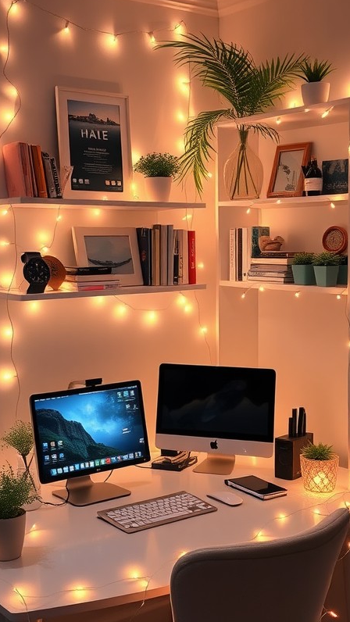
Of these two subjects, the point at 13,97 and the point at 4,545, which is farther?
the point at 13,97

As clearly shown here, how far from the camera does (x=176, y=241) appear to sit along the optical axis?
3.07m

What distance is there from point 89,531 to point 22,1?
6.15 feet

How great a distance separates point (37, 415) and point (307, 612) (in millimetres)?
1081

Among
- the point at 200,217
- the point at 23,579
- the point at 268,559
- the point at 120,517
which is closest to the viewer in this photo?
the point at 268,559

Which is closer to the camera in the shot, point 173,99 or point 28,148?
point 28,148

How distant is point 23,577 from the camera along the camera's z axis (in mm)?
2047

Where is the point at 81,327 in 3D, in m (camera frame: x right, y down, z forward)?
(-0.37, 0.07, 3.02)

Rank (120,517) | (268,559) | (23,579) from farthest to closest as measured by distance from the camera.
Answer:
(120,517), (23,579), (268,559)

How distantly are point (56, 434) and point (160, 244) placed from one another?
882 millimetres

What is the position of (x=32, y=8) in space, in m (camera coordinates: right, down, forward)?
(-0.52, -1.11, 2.81)

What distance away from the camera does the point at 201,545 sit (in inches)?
87.0

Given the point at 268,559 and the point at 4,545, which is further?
the point at 4,545

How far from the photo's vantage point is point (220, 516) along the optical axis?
2.43 metres

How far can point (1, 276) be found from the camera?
9.11ft

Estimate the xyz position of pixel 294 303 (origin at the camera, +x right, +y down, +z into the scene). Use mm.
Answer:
(495, -31, 3196)

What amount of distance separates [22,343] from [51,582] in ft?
3.47

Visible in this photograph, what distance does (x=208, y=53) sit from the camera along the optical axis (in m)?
3.07

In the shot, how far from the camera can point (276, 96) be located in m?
3.11

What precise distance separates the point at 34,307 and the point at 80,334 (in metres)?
0.24

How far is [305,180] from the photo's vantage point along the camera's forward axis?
2847 millimetres

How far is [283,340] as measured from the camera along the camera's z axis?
3255 millimetres

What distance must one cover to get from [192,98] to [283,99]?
411 mm
